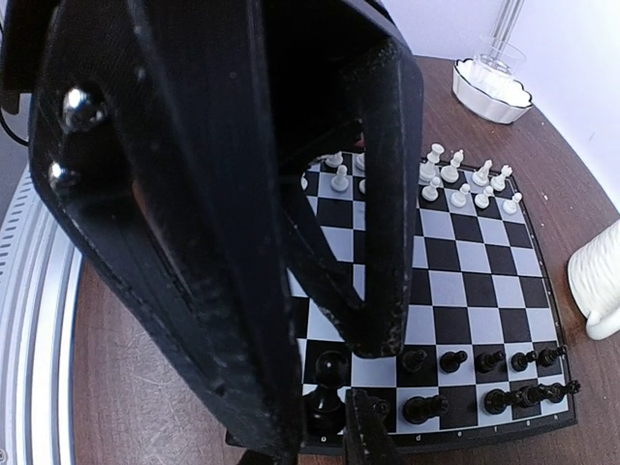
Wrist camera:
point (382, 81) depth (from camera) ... 0.07 m
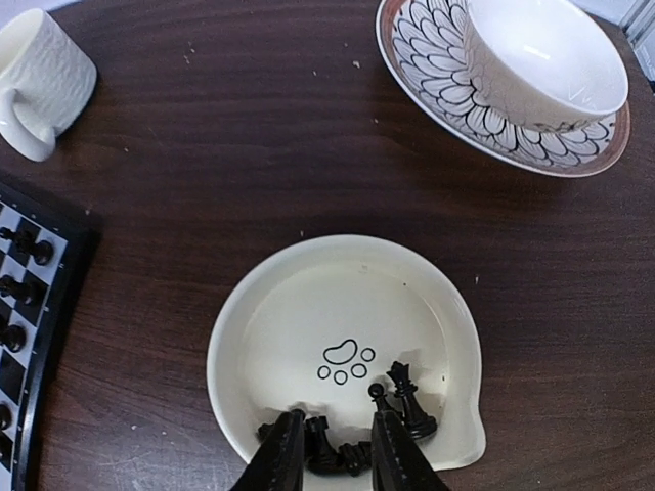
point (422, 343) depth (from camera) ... 0.17 m
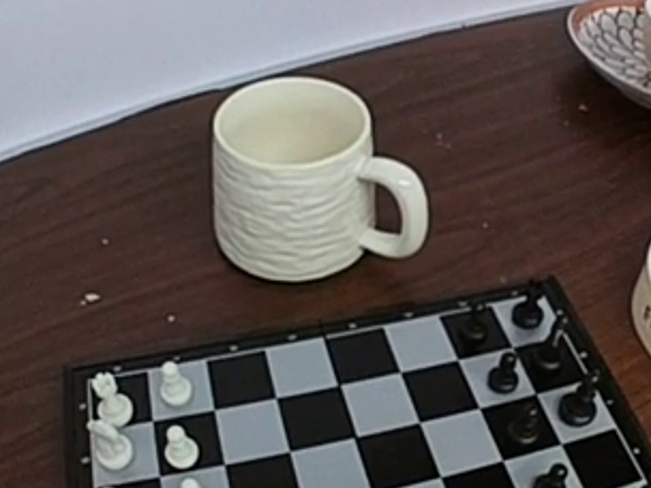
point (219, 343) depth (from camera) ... 0.38 m
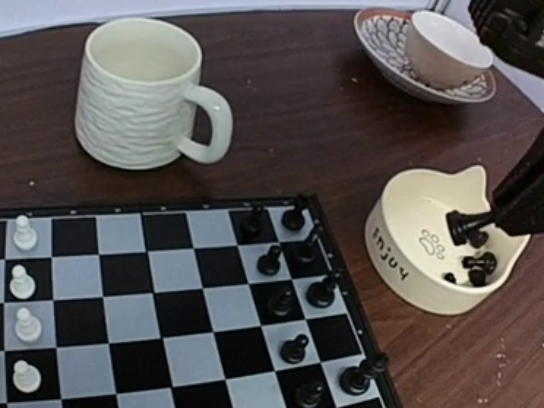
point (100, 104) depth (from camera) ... 0.34 m
